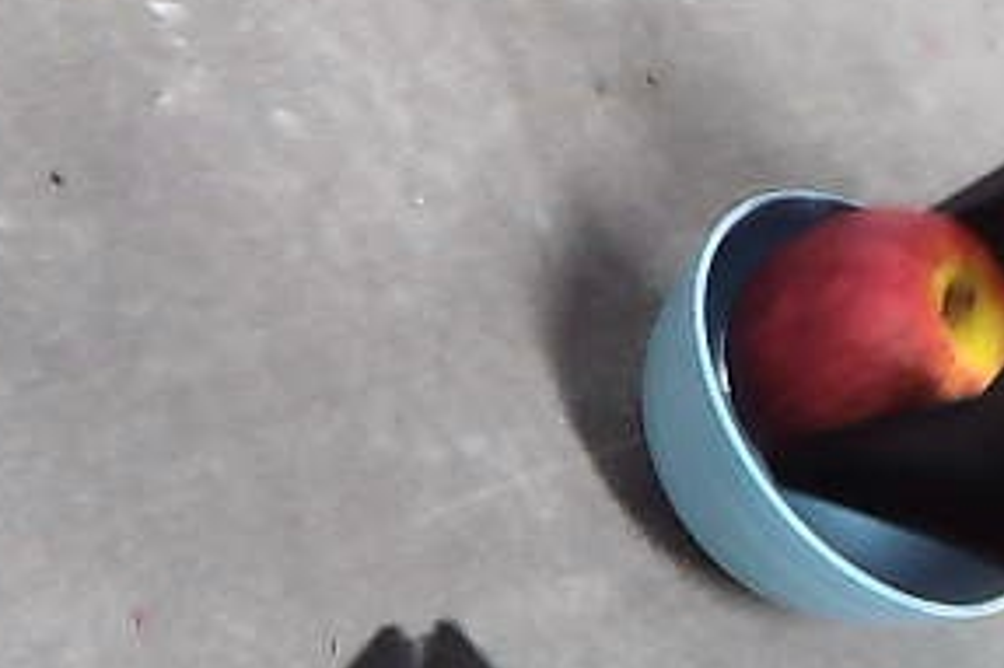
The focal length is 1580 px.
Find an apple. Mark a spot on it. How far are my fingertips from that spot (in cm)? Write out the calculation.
Where the fingertips would meet: at (434, 666), depth ≈ 12.3 cm
Apple: at (879, 316), depth ≈ 39.0 cm
Ahead = object depth - fingertip depth = 39.0 - 12.3 = 26.7 cm
Right of the fingertips ≈ 11.1 cm
Down from the fingertips ≈ -2.2 cm
Distance = √(ahead² + right² + down²) = √(26.7² + 11.1² + (-2.2)²) = 29.0 cm
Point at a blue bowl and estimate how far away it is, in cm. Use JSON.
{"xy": [809, 554], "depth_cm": 37.2}
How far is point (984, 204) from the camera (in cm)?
40.9
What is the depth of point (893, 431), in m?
0.390
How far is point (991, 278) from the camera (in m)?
0.397
